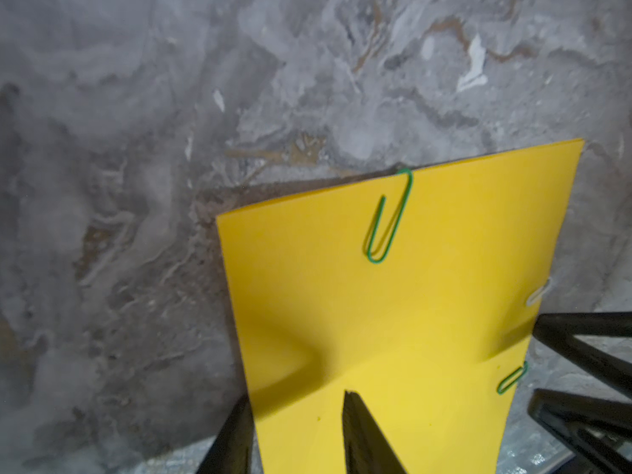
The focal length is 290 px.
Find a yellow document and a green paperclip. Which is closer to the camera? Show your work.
Yellow document: at (409, 331), depth ≈ 10.9 cm
Green paperclip: at (511, 377), depth ≈ 15.9 cm
Depths: 10.9 < 15.9
Closer: yellow document
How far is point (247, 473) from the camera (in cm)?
8.6
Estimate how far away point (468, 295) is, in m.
0.117
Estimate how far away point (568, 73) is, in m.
0.099
